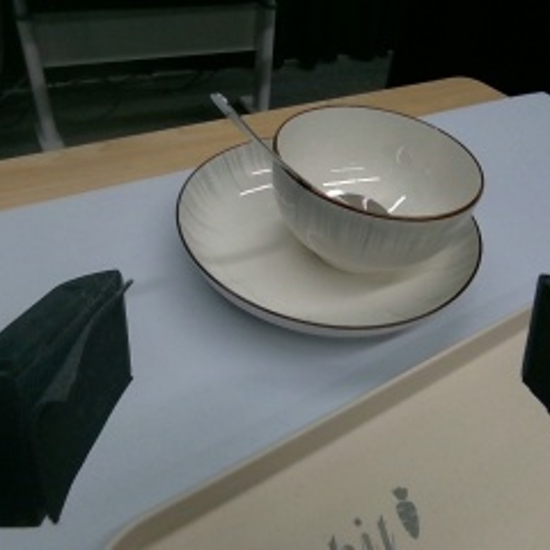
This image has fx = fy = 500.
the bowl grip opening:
4.3 inches.
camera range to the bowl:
12.5 inches.
